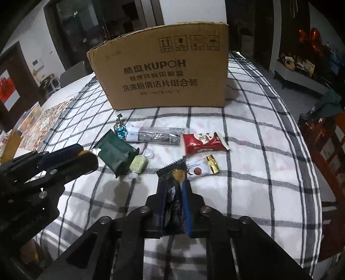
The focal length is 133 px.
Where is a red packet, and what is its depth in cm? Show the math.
Location: (203, 143)
Endpoints: (184, 145), (221, 140)
Span in pixels = √((221 - 184)² + (145 - 140)²) = 37 px
True span ≈ 4.9 cm
Depth = focal length × true span / span in pixels = 133 × 4.9 / 37 = 17.6 cm
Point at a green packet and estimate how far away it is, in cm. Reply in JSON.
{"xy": [116, 153], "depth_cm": 19.0}
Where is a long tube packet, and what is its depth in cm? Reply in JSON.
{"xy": [155, 136], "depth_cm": 19.3}
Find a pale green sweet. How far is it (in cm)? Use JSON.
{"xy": [139, 164], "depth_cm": 17.4}
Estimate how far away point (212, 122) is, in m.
0.211
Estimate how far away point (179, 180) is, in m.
0.124
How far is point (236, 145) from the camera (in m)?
0.178
